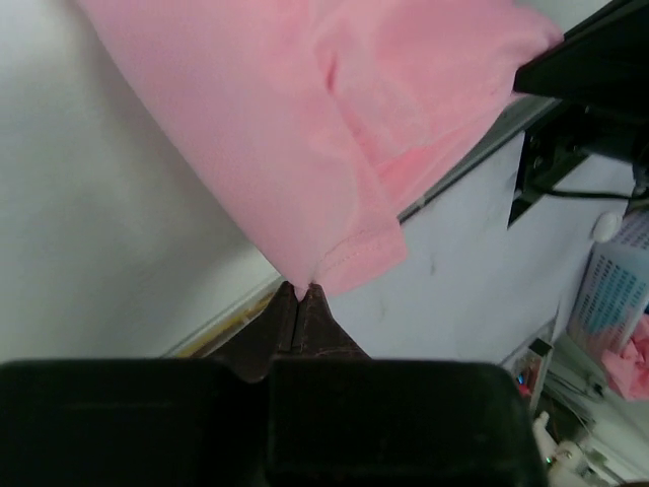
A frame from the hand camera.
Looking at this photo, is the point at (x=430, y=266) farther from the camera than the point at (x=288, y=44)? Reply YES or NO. YES
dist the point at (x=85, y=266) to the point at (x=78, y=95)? roughly 7.5 centimetres
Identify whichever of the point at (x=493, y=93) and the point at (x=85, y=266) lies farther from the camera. the point at (x=493, y=93)
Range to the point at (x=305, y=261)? roughly 16.4 centimetres
